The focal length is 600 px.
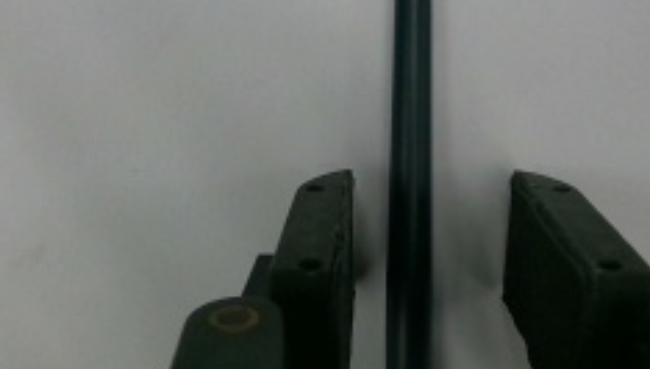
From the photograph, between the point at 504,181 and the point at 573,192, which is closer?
the point at 573,192

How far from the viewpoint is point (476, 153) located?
0.107 m

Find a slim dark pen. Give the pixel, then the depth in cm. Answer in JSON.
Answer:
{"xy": [412, 129], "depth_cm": 10.6}

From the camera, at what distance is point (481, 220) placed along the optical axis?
0.108 meters

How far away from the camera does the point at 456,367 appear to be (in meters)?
0.111

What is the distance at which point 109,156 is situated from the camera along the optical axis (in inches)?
4.44

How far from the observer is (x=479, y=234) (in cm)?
10.9

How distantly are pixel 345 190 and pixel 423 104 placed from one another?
22 mm

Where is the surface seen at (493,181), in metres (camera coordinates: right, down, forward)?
(0.031, -0.001, 0.108)

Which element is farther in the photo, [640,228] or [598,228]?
[640,228]

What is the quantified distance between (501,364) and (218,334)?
6.6 centimetres

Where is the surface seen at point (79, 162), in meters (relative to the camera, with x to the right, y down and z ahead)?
(-0.044, -0.004, 0.113)

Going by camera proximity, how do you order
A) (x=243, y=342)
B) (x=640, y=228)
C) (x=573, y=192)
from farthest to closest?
(x=640, y=228) > (x=573, y=192) > (x=243, y=342)

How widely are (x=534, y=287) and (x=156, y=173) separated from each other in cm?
6.9

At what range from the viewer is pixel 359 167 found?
0.359 feet

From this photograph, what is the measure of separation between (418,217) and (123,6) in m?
0.064

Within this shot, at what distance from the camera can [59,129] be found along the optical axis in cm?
11.3

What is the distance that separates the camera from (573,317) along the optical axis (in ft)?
0.227
